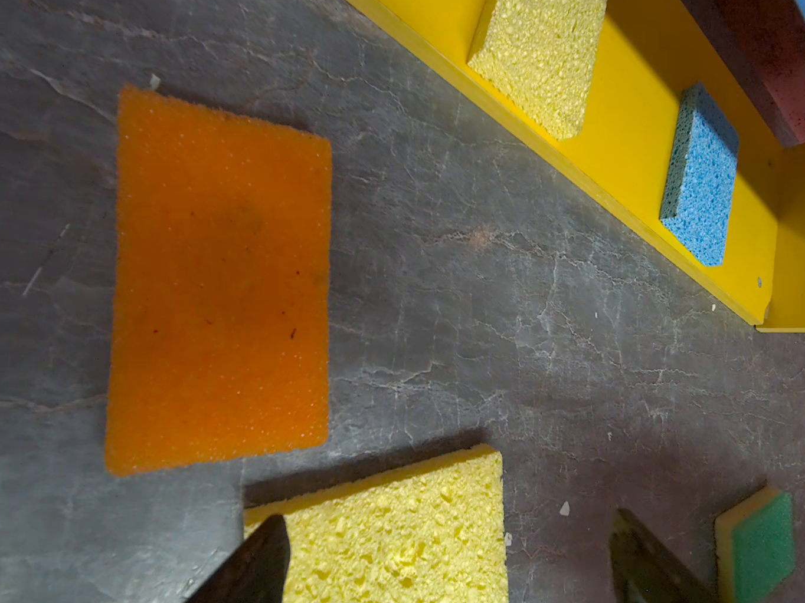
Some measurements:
What about the yellow-backed green sponge at pixel (x=754, y=526), within 20 centimetres of the jaw tips? Return a boolean.
False
How much should the end effector move right or left, up or down, and forward or back to get to the orange sponge at pixel (x=219, y=337) (cm)?
Travel 7.9 centimetres to the left, 1.7 centimetres up and 5.6 centimetres forward.
the blue sponge at pixel (x=703, y=163) less than 70 centimetres from the end effector fingertips
Return a boolean.
True
Which direction and how far sideways to align the fingertips with the yellow sponge at pixel (x=533, y=48) (cm)?
4.6 centimetres to the right, more or less.
How much higher or lower than the tool line is the yellow sponge at pixel (x=533, y=48), as seen by the wrist camera (cm)?
10.8 centimetres up in the tool frame.
Along the approach direction, how far is the yellow sponge at pixel (x=533, y=48) past the fingertips (cm)?
About 19.2 centimetres.
